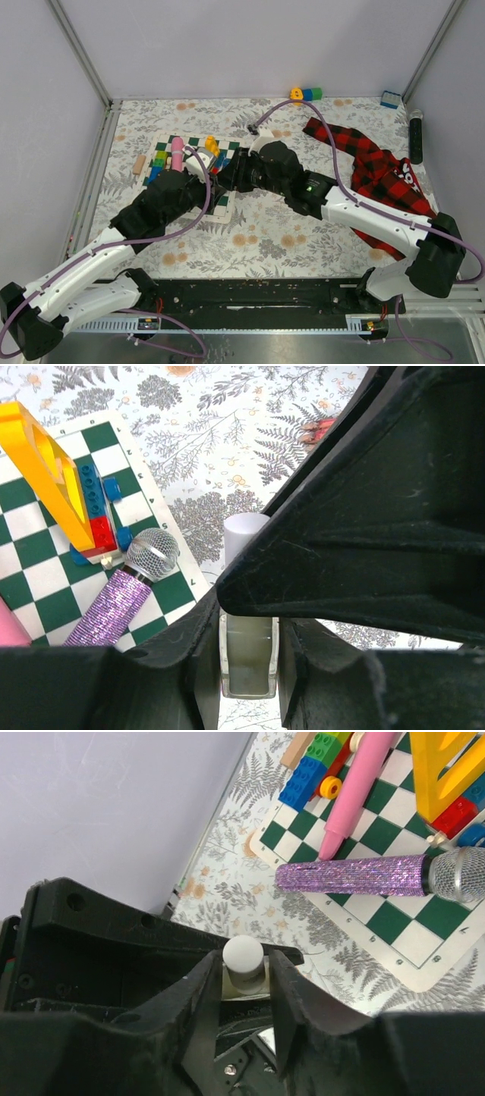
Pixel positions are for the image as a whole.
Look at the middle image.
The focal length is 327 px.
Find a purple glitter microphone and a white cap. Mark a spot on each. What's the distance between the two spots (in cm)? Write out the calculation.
Purple glitter microphone: at (121, 593), depth ≈ 30.8 cm
White cap: at (244, 533), depth ≈ 9.5 cm
Difference across the image ≈ 13.1 cm
Depth difference = 30.8 - 9.5 = 21.3 cm
Distance = √(difference across the image² + depth difference²) = √(13.1² + 21.3²) = 25.0 cm
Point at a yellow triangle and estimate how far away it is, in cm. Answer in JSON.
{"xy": [45, 472], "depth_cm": 23.1}
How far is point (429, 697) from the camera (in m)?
0.03
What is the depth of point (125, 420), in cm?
42.2
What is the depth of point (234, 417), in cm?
44.6
